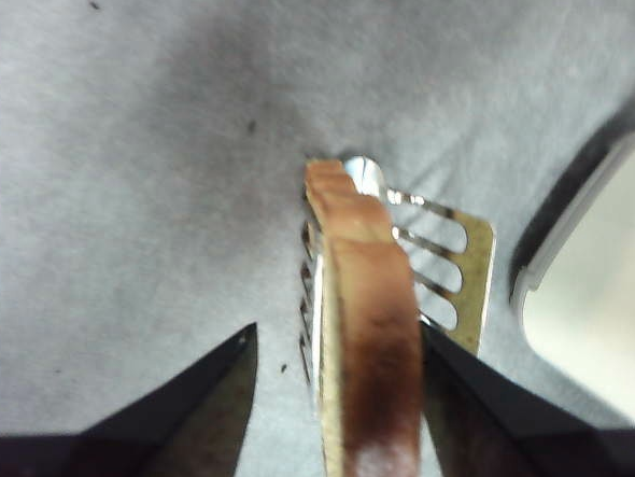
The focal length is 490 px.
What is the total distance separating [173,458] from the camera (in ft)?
0.262

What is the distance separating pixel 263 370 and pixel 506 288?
0.149m

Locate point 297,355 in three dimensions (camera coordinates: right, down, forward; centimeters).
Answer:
(-1.0, 6.1, 25.2)

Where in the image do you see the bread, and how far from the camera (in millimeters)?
[366,348], 97 millimeters

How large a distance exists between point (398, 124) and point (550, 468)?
19.4cm

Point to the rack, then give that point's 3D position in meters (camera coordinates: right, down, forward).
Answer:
(476, 277), at (0.064, 0.016, 0.195)

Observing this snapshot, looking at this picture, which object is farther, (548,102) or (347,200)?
(548,102)

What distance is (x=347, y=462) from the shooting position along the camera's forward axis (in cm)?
9.9

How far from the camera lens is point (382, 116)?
0.234m

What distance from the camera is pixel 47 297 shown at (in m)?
0.207

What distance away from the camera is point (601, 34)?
26.3 cm

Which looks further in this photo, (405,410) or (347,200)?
(347,200)

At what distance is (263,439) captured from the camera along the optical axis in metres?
0.258

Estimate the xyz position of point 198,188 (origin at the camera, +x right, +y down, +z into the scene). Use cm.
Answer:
(-5.2, -2.2, 21.5)

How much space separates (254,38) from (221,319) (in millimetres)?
126

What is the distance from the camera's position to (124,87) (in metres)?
0.196

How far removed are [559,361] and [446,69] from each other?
0.167 meters

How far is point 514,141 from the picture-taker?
0.261 meters

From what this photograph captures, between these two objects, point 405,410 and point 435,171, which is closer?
point 405,410
